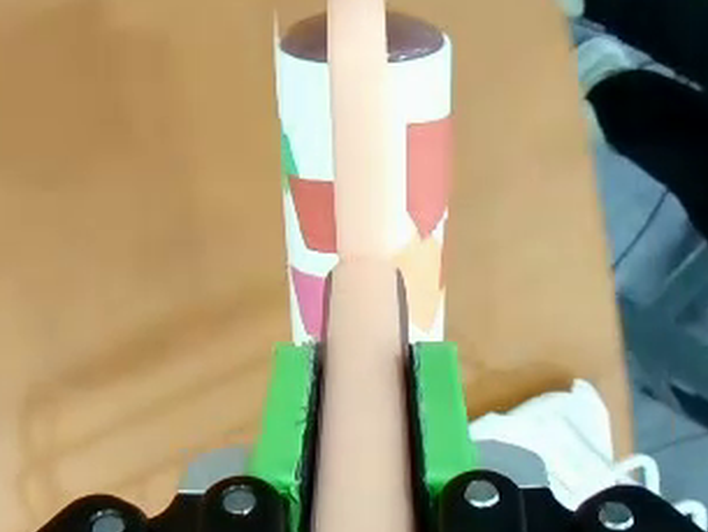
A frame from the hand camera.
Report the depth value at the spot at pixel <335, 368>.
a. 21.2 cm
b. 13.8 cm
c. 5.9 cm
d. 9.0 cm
b
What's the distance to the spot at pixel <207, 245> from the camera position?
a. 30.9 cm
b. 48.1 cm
a
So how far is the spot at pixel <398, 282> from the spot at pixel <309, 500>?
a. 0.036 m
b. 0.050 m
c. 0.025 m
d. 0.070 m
b
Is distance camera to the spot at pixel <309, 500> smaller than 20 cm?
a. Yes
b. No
a
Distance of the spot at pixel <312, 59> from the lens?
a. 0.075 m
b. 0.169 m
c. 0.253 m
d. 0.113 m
b
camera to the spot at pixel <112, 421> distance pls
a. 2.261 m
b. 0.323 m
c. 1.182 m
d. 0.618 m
b
